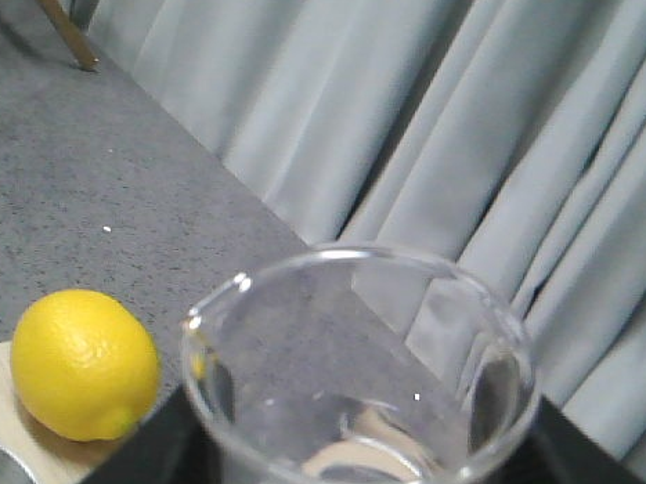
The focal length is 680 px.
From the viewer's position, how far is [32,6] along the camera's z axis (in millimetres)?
914

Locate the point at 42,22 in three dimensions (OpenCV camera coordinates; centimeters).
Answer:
(-35.3, -27.7, 87.8)

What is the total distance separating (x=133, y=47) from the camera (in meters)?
0.86

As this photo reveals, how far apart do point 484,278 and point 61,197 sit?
0.36 meters

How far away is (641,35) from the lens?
49.1 cm

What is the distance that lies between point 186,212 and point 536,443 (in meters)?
0.59

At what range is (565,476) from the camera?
8.0 centimetres

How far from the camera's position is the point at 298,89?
73.9cm

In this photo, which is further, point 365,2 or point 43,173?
point 365,2

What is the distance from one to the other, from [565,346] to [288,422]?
1.603 ft

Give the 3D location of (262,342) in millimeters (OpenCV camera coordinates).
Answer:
(-10, 16, 109)

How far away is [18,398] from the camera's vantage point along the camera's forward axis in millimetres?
362

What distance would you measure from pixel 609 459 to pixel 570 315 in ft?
1.62

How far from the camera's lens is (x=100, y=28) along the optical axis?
35.56 inches

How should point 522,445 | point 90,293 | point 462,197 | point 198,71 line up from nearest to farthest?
point 522,445, point 90,293, point 462,197, point 198,71

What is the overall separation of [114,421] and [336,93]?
0.43 m

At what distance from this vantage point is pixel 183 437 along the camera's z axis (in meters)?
0.09

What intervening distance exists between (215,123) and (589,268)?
17.96 inches

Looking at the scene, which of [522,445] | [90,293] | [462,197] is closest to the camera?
[522,445]

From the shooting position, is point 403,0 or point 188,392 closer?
point 188,392

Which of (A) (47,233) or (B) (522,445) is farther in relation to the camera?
(A) (47,233)

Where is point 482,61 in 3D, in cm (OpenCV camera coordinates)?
(13.4, -15.3, 56.5)

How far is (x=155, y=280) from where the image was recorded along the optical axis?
1.774ft
